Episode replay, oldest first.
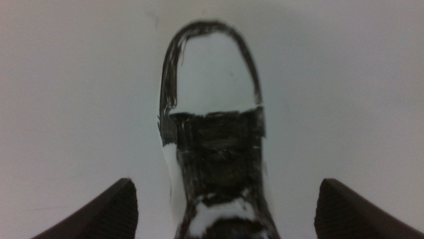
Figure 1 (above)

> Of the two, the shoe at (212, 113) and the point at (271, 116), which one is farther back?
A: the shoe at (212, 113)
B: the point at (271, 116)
B
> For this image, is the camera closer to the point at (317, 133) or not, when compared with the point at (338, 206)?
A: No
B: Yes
A
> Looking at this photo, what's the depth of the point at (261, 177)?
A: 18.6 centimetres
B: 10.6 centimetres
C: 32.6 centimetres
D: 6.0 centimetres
A
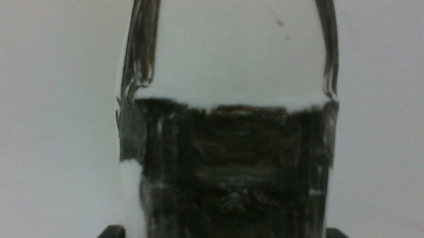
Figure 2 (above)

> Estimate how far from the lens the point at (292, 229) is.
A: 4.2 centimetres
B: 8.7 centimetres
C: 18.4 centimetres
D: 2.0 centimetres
B
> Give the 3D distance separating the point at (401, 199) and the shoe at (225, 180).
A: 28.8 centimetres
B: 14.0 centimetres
B
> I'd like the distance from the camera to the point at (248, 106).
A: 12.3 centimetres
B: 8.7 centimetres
B
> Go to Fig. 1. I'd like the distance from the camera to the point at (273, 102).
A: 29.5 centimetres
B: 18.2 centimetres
B
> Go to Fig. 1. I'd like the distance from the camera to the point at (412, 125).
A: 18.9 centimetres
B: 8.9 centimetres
A
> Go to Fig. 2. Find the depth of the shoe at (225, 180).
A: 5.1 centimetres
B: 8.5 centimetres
B
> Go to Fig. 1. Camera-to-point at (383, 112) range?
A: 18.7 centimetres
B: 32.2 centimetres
A
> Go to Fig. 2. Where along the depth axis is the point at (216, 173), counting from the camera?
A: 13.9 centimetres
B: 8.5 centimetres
B
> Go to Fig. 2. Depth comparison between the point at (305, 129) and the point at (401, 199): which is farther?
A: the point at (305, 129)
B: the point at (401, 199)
B
